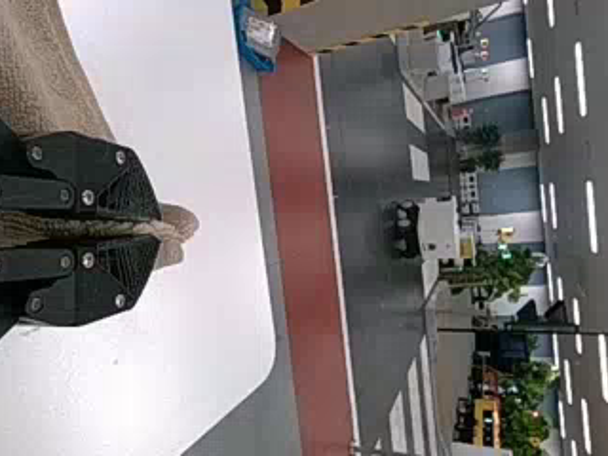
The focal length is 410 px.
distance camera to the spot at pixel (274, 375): 6.8 feet
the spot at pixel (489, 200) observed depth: 45.3 feet
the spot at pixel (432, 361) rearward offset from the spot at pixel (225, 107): 19.3 feet
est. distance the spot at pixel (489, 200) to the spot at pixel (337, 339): 41.1 feet
